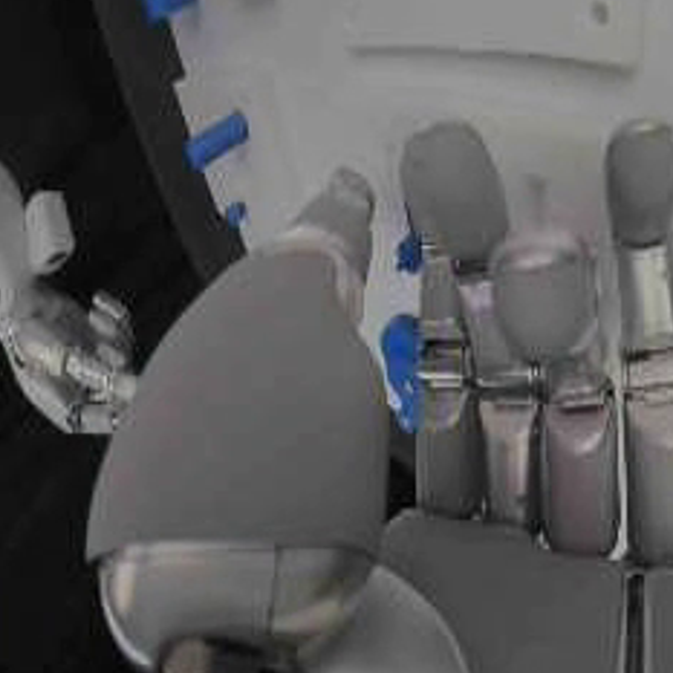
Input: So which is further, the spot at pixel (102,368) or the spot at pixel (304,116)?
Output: The spot at pixel (102,368)
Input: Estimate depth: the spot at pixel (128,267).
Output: 122.7cm
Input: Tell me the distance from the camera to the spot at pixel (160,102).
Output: 39.4cm
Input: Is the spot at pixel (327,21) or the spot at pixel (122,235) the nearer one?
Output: The spot at pixel (327,21)
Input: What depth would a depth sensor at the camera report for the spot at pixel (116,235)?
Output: 116.6cm
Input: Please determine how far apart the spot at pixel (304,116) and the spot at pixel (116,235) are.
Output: 120.4cm
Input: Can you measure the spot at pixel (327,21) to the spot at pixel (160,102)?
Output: 33.1cm
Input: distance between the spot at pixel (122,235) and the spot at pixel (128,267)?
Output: 8.7cm
